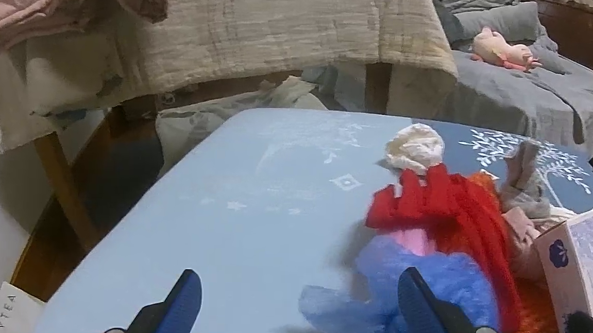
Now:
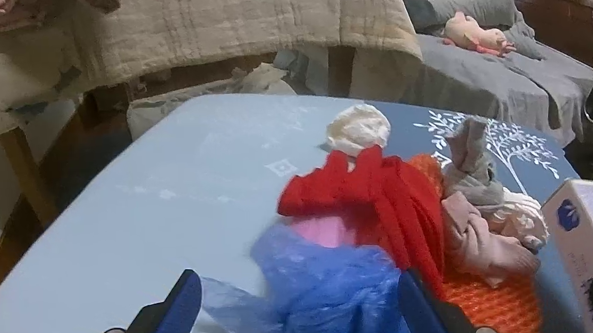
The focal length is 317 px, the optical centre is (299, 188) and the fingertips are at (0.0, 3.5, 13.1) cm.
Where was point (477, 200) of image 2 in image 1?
[530, 214]
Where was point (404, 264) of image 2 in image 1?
[484, 268]
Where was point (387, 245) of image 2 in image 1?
[471, 253]
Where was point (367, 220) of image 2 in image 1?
[444, 231]
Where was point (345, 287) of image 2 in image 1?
[448, 288]
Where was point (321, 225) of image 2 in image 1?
[408, 236]
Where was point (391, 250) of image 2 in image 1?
[475, 257]
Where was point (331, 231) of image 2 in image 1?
[417, 241]
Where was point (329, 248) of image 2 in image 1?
[421, 256]
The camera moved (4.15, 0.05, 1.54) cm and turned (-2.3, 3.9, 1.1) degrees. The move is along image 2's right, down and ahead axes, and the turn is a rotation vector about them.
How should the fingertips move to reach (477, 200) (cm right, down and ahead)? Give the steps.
Same point in image 1: (530, 214)
Lens distortion: too large to triangulate
Estimated depth ≈ 19.0 cm
Right of the camera ≈ 12.1 cm
Down from the camera ≈ 0.8 cm
Offset = (right, down, depth) - fingertips = (12.1, 0.8, 19.0) - (0.0, 3.5, 13.1) = (12.1, -2.7, 5.9) cm
Would the fingertips close on that exact spot? no
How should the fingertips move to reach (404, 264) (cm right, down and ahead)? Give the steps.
Same point in image 1: (484, 268)
Lens distortion: too large to triangulate
Estimated depth ≈ 13.7 cm
Right of the camera ≈ 4.8 cm
Down from the camera ≈ 3.5 cm
Offset = (right, down, depth) - fingertips = (4.8, 3.5, 13.7) - (0.0, 3.5, 13.1) = (4.8, 0.0, 0.6) cm
Would the fingertips close on that exact spot? maybe
